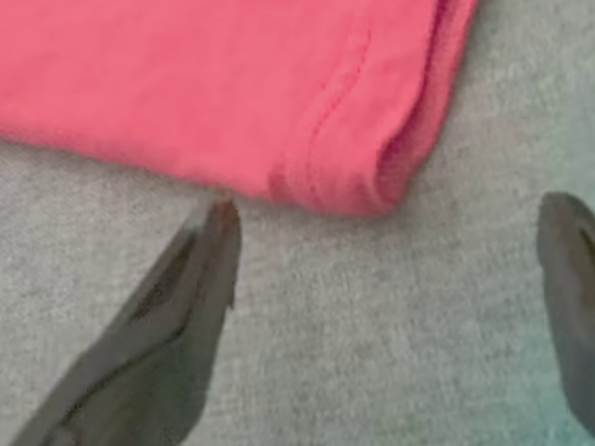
Which has the larger depth value, the point at 89,412 or the point at 588,115?
The point at 588,115
Which has the larger depth value, the point at 585,367 or the point at 346,270?
The point at 346,270
Which has the larger depth value, the point at 331,74 or the point at 119,340?
The point at 331,74
Can you tell how far the point at 583,104 is from the camera?
4.3 inches
